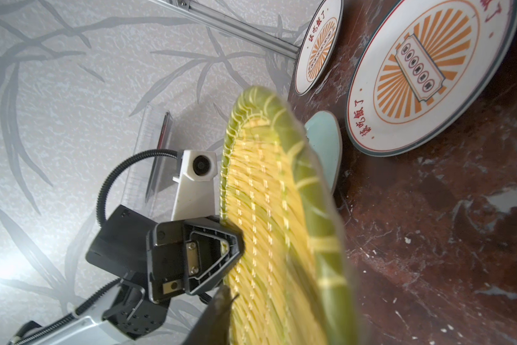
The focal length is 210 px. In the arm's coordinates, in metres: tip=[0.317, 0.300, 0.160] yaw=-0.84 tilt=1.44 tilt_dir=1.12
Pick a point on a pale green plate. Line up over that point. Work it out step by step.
Pale green plate: at (326, 140)
Spot straight below the gripper: (495, 317)
Error right in the image ≈ -0.094 m
Error up in the image ≈ 0.249 m
Image right, in the arm's axes = (cos(yaw), sin(yaw)) = (cos(-0.84), sin(-0.84)) = (0.667, -0.745)
Image up, in the arm's axes = (-sin(yaw), cos(yaw)) = (0.745, 0.667)
Move = error right × image right + error up × image up = -0.094 × (0.667, -0.745) + 0.249 × (0.745, 0.667) = (0.123, 0.236) m
Goal = tip + move = (0.317, 0.300) + (0.123, 0.236) = (0.440, 0.536) m
Length of the move = √(0.123² + 0.236²) = 0.266 m
Already lined up (within 0.02 m)? 0.266 ≥ 0.02, so no
